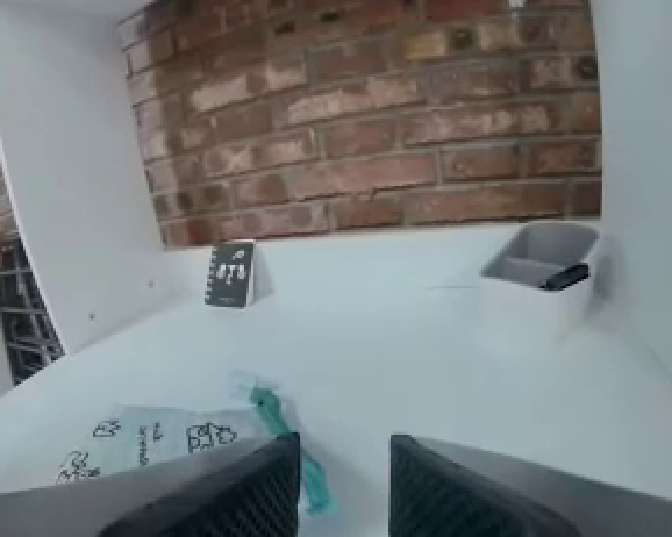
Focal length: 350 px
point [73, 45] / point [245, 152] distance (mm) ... 331
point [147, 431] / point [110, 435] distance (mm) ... 39
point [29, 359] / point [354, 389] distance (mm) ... 1128
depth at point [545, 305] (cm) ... 28.5
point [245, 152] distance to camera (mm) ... 572
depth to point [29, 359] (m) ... 0.858
